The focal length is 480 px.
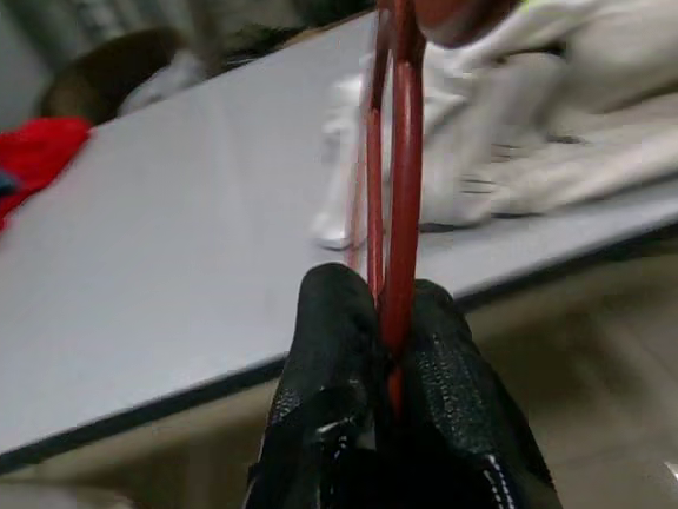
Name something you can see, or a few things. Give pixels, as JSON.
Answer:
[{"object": "red wire", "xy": [396, 186]}]

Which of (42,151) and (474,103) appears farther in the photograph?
(42,151)

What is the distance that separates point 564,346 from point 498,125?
0.77 m

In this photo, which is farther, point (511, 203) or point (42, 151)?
point (42, 151)

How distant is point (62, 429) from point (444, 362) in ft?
0.76

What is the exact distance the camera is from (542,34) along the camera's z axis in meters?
0.20

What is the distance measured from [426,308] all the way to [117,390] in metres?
0.21

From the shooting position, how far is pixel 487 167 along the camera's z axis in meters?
0.22

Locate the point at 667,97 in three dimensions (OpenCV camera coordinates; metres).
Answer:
(0.139, -0.067, 0.202)

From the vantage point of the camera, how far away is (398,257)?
7.2cm

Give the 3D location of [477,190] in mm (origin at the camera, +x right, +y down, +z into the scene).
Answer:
(62, -29, 214)

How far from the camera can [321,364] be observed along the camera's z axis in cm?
6.3

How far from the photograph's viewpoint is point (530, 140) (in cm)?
21.7

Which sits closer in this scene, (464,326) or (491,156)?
(464,326)

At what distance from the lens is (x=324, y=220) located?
26.5 centimetres

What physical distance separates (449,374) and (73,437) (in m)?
0.23

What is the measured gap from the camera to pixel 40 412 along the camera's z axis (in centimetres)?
24.7

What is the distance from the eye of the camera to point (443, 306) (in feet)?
0.25
